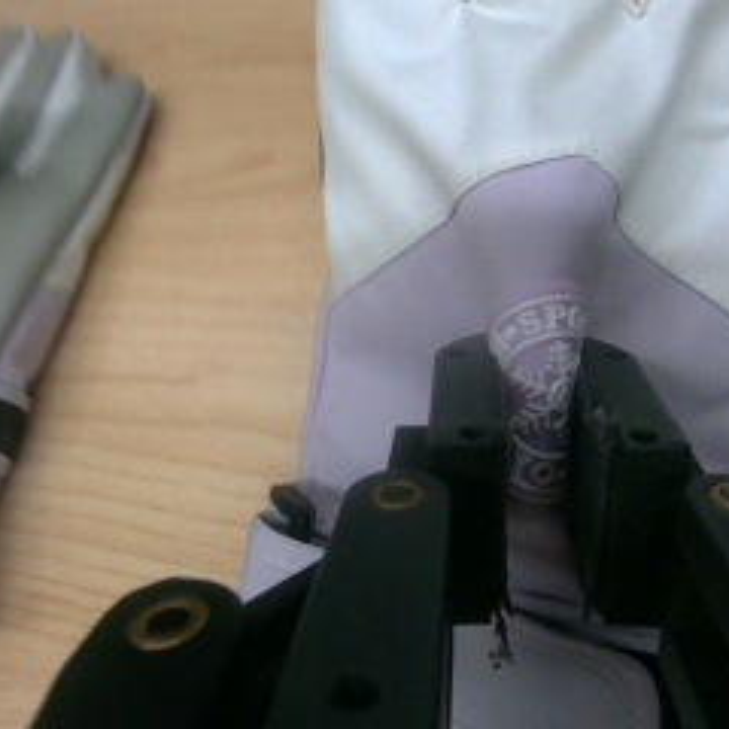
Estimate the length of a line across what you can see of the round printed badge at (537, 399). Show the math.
Physical span ~ 2.9 cm
Edge pixels: (537, 299), (537, 502)
Span in the image = 502 - 299 = 203 px
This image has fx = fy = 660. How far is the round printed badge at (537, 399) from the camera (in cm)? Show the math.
Depth = focal length * physical span / span in the image = 660 * 2.9 / 203 = 9.4 cm
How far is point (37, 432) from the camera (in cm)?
21.7
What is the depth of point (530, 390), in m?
0.09
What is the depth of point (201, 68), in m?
0.29
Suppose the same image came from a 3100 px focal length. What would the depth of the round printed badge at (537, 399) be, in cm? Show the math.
Depth = focal length * physical span / span in the image = 3100 * 2.9 / 203 = 44.3 cm
